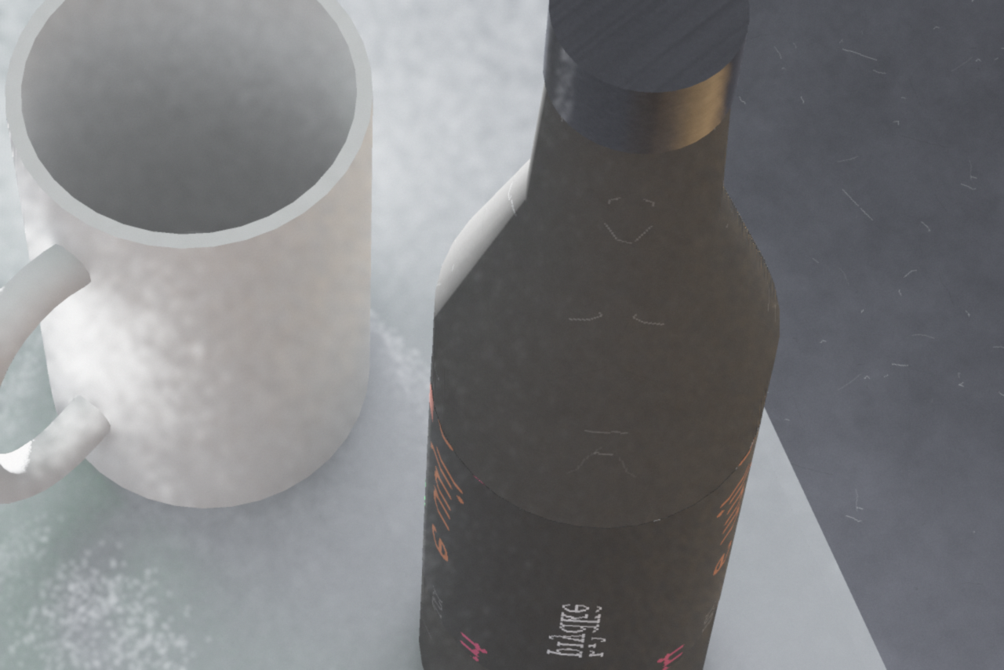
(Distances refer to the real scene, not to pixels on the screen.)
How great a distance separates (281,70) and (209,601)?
0.11 m

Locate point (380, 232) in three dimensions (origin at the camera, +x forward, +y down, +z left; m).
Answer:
(0.749, -0.023, 0.027)

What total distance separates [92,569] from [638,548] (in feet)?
0.51

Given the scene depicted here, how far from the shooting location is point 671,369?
1.824ft

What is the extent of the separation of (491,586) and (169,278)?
0.08 metres

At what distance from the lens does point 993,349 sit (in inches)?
81.55

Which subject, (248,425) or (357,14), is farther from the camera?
(357,14)

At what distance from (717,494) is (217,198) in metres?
0.18

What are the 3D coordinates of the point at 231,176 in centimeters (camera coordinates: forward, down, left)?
(72.3, -3.4, 5.8)

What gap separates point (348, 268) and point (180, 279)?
44 millimetres

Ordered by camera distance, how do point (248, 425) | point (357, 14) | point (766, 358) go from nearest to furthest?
point (766, 358) → point (248, 425) → point (357, 14)

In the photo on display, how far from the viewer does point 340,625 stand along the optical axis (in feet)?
2.31

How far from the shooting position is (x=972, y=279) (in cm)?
209.5

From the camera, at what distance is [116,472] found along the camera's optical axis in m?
0.71

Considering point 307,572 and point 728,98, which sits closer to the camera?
point 728,98

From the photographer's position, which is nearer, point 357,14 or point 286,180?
point 286,180

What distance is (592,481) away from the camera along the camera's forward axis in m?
0.57

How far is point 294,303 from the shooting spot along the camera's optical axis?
65.1cm

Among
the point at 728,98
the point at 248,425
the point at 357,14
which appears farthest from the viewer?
the point at 357,14

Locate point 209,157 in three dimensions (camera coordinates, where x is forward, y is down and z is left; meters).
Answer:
(0.717, -0.038, 0.062)

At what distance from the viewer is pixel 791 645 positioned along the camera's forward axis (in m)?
0.70

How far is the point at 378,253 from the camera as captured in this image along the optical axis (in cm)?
74.7

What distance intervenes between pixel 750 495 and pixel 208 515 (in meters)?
0.12
